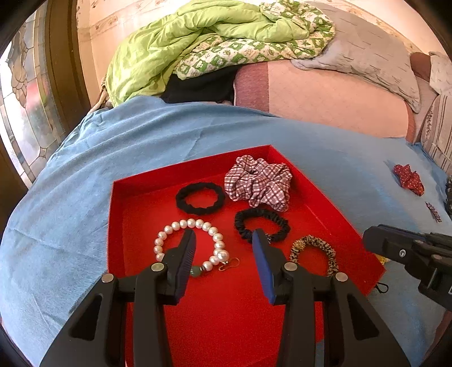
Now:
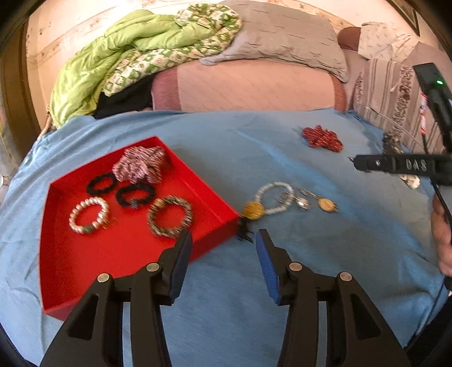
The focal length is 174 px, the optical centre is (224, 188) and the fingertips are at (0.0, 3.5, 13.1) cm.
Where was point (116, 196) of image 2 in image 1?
[236, 226]
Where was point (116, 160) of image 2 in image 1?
[225, 170]
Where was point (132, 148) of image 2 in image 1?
[247, 157]
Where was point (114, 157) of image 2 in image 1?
[219, 163]
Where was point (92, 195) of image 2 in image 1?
[190, 214]
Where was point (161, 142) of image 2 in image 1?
[282, 157]
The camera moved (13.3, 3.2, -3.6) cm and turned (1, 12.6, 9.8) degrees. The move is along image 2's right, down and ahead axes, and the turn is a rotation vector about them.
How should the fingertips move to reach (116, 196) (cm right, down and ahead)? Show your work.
Same point in image 1: (236, 226)
Lens distortion: too large to triangulate
Depth ≈ 20.9 cm
Right of the camera ≈ -15.1 cm
Down from the camera ≈ 1.1 cm
From the fingertips = (right, down, depth) - fingertips = (-15.1, 1.1, 20.9) - (0.0, 3.5, 13.1) = (-15.1, -2.4, 7.8) cm
Is that point where the fingertips would close? no
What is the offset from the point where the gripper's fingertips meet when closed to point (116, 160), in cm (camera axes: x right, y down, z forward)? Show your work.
Same point in image 1: (225, 170)
Lens distortion: too large to triangulate
Depth ≈ 27.1 cm
Right of the camera ≈ -19.7 cm
Down from the camera ≈ -5.1 cm
From the fingertips = (right, down, depth) - fingertips = (-19.7, -5.1, 27.1) - (0.0, 3.5, 13.1) = (-19.7, -8.6, 14.0) cm
Is that point where the fingertips would close? no
